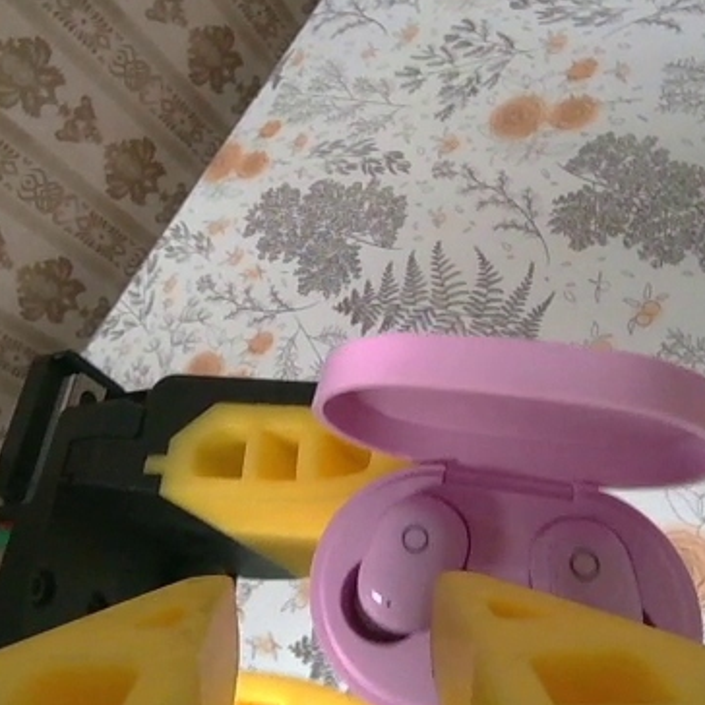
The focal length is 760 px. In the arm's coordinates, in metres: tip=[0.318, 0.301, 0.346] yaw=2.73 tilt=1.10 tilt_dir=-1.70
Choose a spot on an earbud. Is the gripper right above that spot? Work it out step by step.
Earbud: pixel (421, 539)
Where the gripper would land: (409, 639)
Error right in the picture ~ 0.003 m
Error up in the picture ~ 0.015 m
Picture right, in the arm's axes = (cos(yaw), sin(yaw)) = (cos(2.73), sin(2.73)) = (-0.916, 0.400)
Picture up, in the arm's axes = (-sin(yaw), cos(yaw)) = (-0.400, -0.916)
Move = error right * picture right + error up * picture up = 0.003 * (-0.916, 0.400) + 0.015 * (-0.400, -0.916) = (-0.009, -0.013) m
Target = tip + move = (0.318, 0.301) + (-0.009, -0.013) = (0.309, 0.288) m
Distance to move = sqrt((-0.009)**2 + (-0.013)**2) = 0.016 m
Lined up (within 0.02 m)? 0.016 < 0.02, so yes
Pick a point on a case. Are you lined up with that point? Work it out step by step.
Case: pixel (520, 429)
Where the gripper would land: (409, 639)
Error right in the picture ~ 0.019 m
Error up in the picture ~ 0.032 m
Picture right, in the arm's axes = (cos(yaw), sin(yaw)) = (cos(2.73), sin(2.73)) = (-0.916, 0.400)
Picture up, in the arm's axes = (-sin(yaw), cos(yaw)) = (-0.400, -0.916)
Move = error right * picture right + error up * picture up = 0.019 * (-0.916, 0.400) + 0.032 * (-0.400, -0.916) = (-0.030, -0.022) m
Target = tip + move = (0.318, 0.301) + (-0.030, -0.022) = (0.288, 0.279) m
Distance to move = sqrt((-0.030)**2 + (-0.022)**2) = 0.037 m
Lined up (within 0.02 m)? 0.037 >= 0.02, so no
